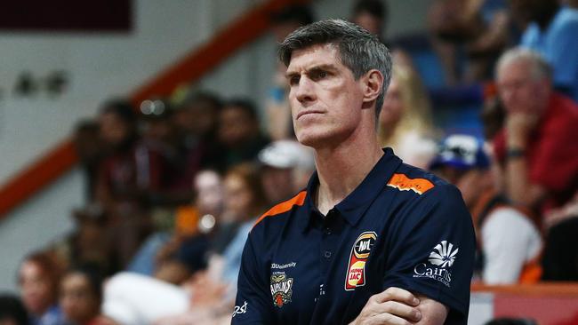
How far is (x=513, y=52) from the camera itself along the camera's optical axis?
13180 mm

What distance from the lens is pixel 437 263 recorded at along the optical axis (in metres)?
6.39

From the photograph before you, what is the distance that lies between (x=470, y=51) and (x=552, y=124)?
5.93 m

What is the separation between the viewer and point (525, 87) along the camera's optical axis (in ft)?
42.4

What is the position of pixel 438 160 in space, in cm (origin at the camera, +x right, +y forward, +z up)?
(74, 1225, 1)

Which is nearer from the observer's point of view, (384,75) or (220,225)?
(384,75)

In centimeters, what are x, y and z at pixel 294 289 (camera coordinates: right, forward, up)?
(2, 677, -35)

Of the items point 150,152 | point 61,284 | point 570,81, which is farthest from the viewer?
point 150,152

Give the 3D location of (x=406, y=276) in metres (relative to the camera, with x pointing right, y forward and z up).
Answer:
(0.30, 6.40, -0.29)

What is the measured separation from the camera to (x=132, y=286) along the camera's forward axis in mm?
15516

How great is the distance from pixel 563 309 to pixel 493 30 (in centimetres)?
896

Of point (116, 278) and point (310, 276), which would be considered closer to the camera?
point (310, 276)

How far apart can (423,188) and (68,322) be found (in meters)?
10.2

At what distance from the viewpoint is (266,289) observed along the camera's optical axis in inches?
277

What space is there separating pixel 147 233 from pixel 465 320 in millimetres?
13642

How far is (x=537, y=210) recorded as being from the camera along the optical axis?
12.8 meters

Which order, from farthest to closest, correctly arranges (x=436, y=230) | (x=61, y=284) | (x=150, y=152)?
(x=150, y=152) > (x=61, y=284) > (x=436, y=230)

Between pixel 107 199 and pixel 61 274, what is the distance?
2880 mm

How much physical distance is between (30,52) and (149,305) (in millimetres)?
9182

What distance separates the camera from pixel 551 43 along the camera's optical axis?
14.5 m

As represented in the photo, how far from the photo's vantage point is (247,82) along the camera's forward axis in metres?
24.1

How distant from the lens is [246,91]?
78.6 feet
